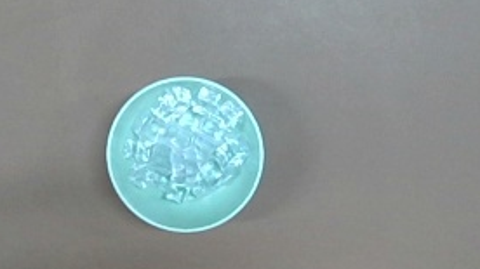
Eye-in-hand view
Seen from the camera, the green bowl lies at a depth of 599 mm.
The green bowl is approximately 135 mm in width.
